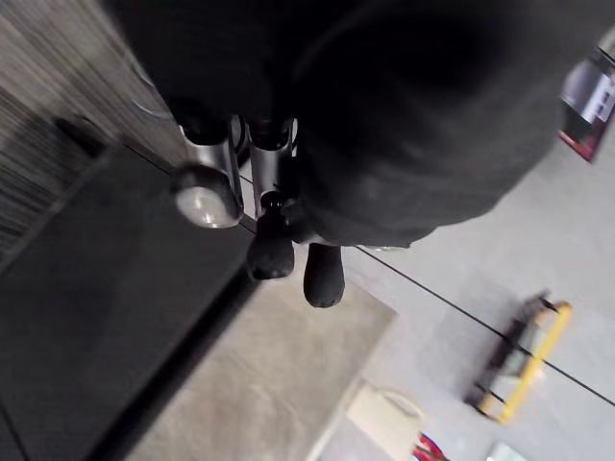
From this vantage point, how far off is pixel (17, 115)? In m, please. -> 0.532
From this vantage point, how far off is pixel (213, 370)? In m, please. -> 0.307
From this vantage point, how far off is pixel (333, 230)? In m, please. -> 0.075
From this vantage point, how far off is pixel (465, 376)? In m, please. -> 0.661
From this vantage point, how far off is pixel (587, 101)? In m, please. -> 0.651
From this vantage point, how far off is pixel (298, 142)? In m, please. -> 0.068
